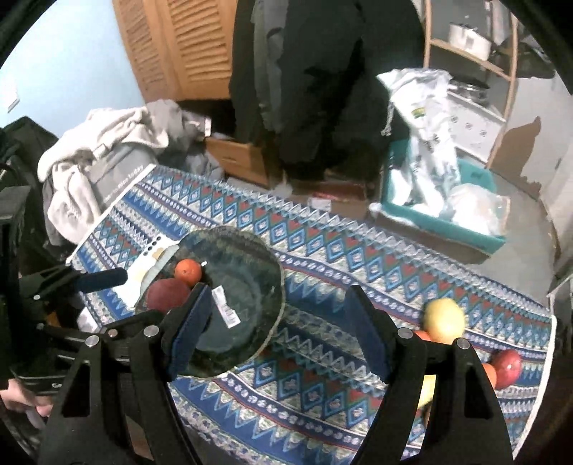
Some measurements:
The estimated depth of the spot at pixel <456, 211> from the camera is 39 cm.
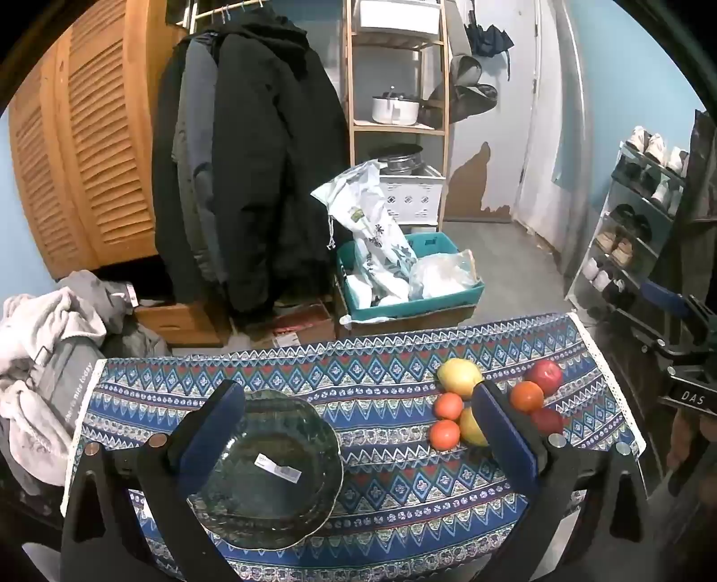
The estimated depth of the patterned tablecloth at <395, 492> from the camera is 30 cm.
